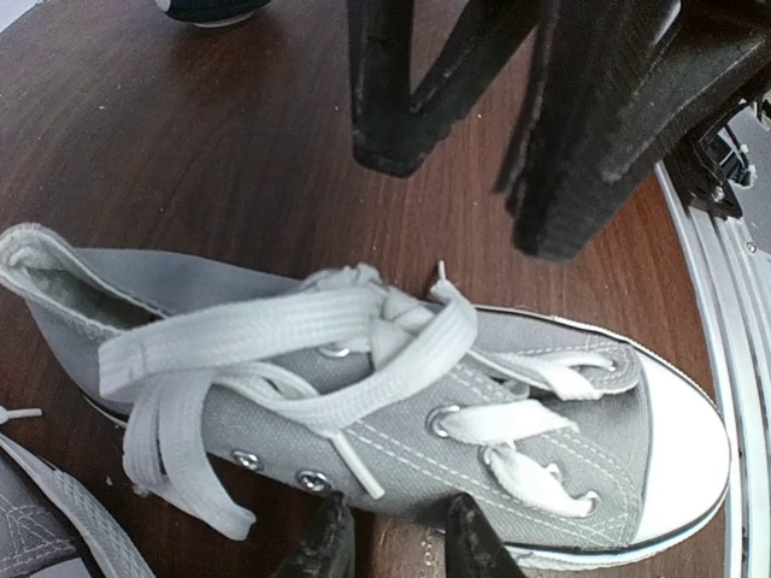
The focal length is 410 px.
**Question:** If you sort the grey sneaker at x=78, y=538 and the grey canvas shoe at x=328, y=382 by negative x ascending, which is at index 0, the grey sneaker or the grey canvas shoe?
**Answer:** The grey canvas shoe.

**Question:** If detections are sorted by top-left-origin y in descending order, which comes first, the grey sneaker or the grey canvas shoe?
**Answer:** The grey sneaker.

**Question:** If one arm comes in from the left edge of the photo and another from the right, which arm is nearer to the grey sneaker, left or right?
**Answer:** Left.

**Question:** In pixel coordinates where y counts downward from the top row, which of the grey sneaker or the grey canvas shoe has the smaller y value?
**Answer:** The grey canvas shoe.

